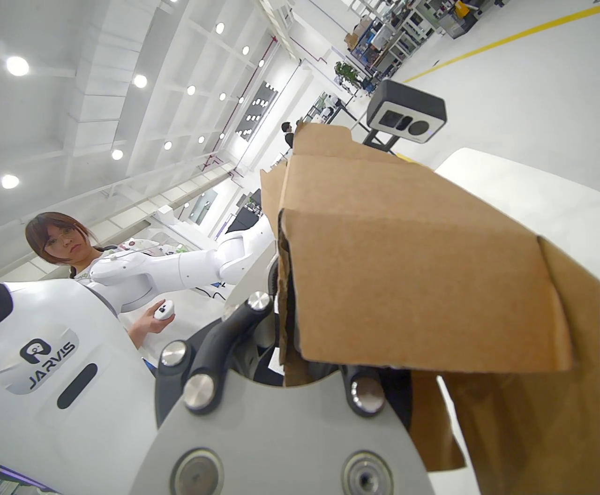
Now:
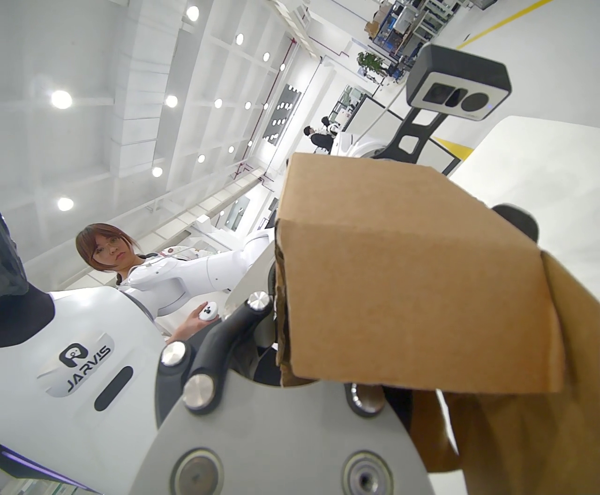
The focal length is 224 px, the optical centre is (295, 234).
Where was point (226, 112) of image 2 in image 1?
[198, 100]
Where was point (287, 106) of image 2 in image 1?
[262, 103]
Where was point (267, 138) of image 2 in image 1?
[240, 133]
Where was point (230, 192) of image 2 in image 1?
[197, 184]
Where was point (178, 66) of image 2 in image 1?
[151, 45]
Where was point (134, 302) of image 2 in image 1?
[98, 296]
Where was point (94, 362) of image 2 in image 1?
[58, 358]
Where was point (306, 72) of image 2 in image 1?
[285, 72]
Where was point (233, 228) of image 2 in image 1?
[198, 222]
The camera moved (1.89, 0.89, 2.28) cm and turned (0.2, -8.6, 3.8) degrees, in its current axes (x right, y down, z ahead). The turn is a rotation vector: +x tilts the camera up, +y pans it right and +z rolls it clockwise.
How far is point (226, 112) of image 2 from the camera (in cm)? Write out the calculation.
Same point in image 1: (198, 100)
Lens distortion: small
Corrected for the turn = (198, 100) rotated by (-0.2, 8.6, -3.8) degrees = (228, 113)
Parallax in x = 228 - 226 = 2 px, too small to triangulate
Estimated depth ≈ 559.1 cm
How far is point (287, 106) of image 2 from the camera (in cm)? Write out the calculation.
Same point in image 1: (262, 103)
Lens distortion: small
Corrected for the turn = (262, 103) rotated by (-0.2, 8.6, -3.8) degrees = (287, 107)
Parallax in y = 107 - 106 = 1 px, too small to triangulate
Estimated depth ≈ 620.4 cm
